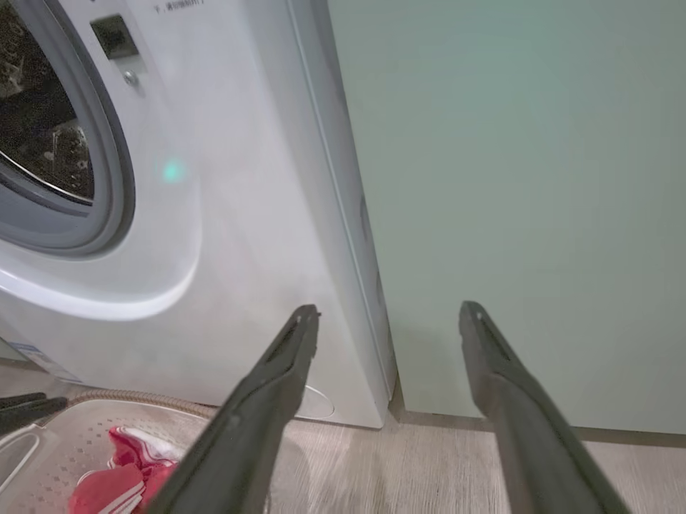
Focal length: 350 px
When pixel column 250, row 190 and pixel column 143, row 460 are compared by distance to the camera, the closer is pixel column 250, row 190.
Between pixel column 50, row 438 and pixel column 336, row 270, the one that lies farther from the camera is pixel column 50, row 438.
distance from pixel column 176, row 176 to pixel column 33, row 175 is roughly 0.32 meters
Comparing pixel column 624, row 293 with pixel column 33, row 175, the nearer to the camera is pixel column 624, row 293.
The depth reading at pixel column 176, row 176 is 0.28 meters.
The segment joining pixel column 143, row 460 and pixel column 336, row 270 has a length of 0.42 meters.
